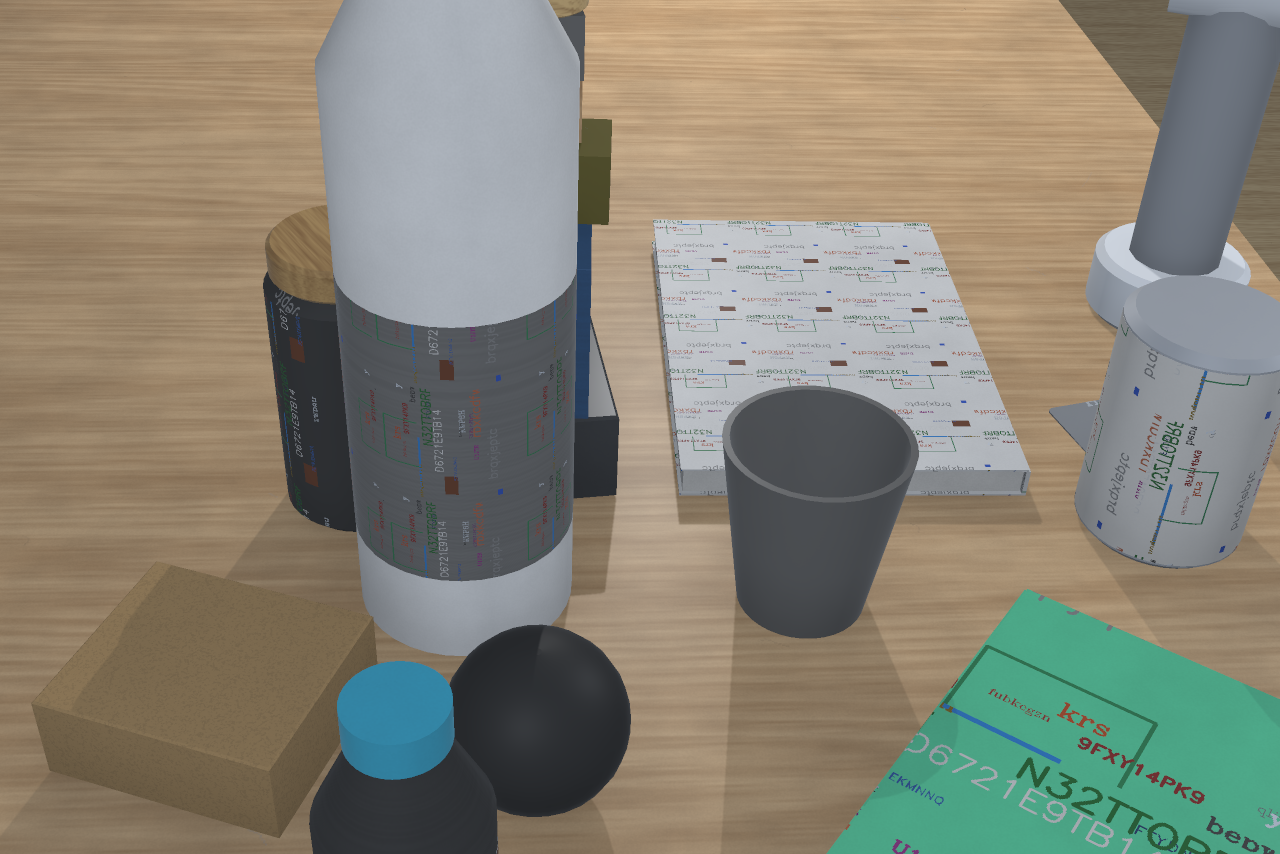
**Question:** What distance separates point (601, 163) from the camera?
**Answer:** about 25.3 inches

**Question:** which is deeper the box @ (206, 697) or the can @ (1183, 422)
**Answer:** the can

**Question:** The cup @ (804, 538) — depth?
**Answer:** about 23.2 inches

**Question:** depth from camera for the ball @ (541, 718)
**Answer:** about 20.1 inches

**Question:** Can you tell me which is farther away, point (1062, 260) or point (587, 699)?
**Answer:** point (1062, 260)

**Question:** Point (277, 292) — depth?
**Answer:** about 24.1 inches

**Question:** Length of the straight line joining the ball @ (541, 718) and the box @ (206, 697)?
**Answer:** about 4.9 inches

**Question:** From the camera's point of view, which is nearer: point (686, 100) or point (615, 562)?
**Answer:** point (615, 562)

